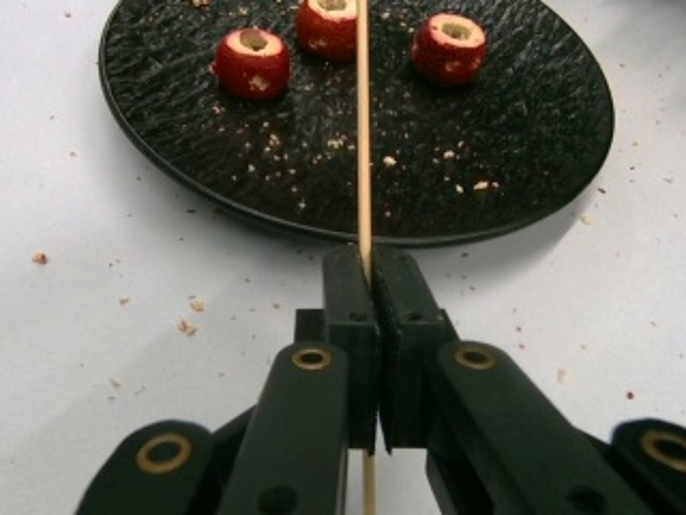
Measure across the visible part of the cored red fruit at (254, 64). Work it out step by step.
Actual span: about 2.9 cm
Endpoints: (213, 64), (288, 64)
Span in pixels = 288 - 213 = 75 px
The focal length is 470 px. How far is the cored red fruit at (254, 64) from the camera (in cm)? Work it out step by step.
Distance = focal length * actual span / span in pixels = 470 * 2.9 / 75 = 18.2 cm
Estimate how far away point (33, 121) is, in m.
0.183
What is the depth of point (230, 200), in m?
0.140
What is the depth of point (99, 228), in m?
0.158
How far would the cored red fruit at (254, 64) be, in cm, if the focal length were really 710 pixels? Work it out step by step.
Distance = focal length * actual span / span in pixels = 710 * 2.9 / 75 = 27.5 cm
